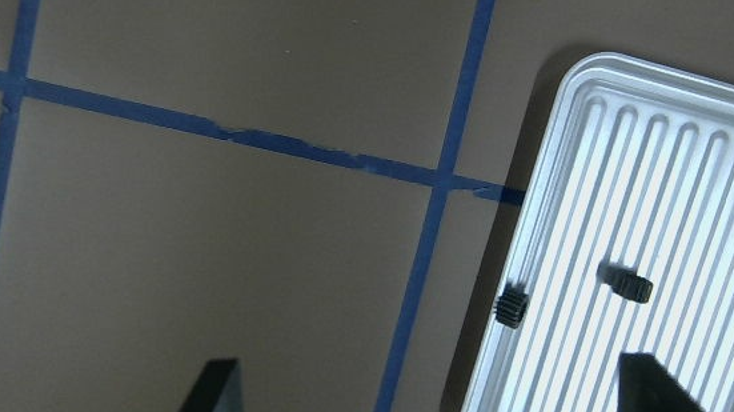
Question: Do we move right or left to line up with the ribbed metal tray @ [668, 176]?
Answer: right

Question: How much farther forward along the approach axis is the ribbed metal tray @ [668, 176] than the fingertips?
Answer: 8.3 in

